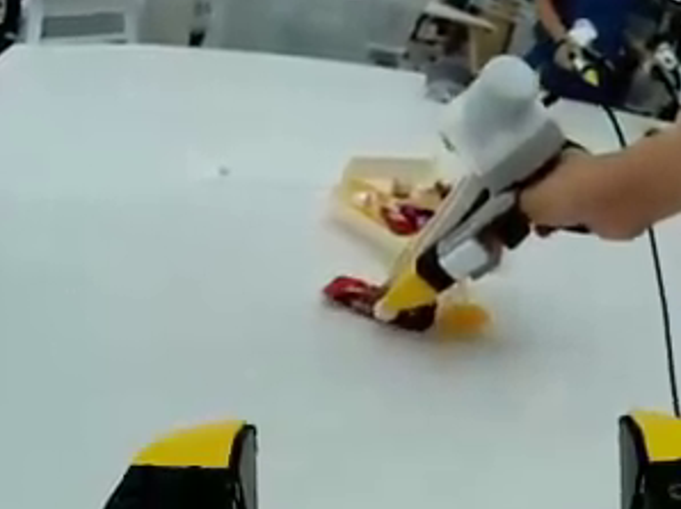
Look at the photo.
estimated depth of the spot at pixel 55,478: 9 inches.
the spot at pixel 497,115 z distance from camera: 11 inches.
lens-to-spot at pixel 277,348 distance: 14 inches.
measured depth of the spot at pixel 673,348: 17 inches.
